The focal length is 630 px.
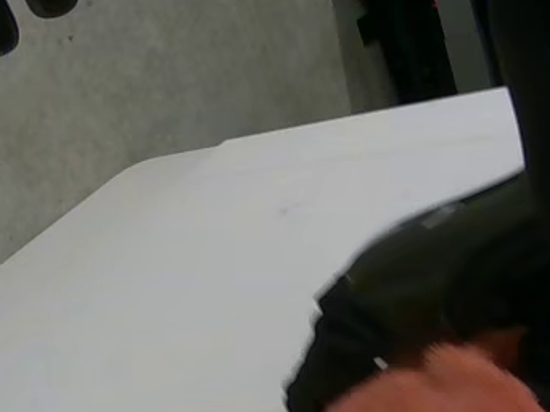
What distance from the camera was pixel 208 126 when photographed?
1.161 m

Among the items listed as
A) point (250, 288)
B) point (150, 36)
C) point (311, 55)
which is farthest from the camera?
point (311, 55)

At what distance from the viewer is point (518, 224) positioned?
20.6 centimetres

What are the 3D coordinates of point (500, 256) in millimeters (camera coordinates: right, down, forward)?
(72, 16, 205)

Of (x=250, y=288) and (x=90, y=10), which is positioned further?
(x=90, y=10)

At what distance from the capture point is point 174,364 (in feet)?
1.400

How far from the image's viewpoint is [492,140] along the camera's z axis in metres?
0.567

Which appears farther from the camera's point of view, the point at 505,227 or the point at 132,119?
the point at 132,119

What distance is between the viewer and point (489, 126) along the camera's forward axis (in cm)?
59.9

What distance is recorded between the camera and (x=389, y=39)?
1.906 m

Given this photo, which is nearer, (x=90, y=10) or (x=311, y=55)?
(x=90, y=10)

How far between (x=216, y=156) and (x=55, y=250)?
0.774 ft

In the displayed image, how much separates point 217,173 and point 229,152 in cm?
6.8

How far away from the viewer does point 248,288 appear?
485 millimetres

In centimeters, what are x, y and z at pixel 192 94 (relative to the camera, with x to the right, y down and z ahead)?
(-15.0, -20.3, 113.1)

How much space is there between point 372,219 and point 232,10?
2.870ft

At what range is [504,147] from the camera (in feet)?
1.800

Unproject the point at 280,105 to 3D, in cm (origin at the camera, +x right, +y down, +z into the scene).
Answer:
(1.1, -22.4, 140.4)

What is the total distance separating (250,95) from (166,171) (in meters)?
0.483

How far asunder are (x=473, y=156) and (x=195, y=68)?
70.4 cm

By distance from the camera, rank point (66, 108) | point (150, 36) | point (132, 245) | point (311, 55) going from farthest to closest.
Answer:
point (311, 55) → point (150, 36) → point (66, 108) → point (132, 245)

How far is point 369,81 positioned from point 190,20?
2.779 feet

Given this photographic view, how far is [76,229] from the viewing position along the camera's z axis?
0.772m
